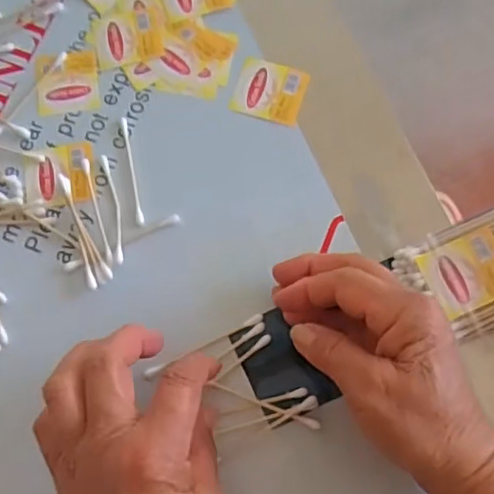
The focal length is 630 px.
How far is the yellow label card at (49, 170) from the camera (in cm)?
39.5
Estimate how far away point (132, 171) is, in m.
0.39
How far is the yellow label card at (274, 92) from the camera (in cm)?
40.7
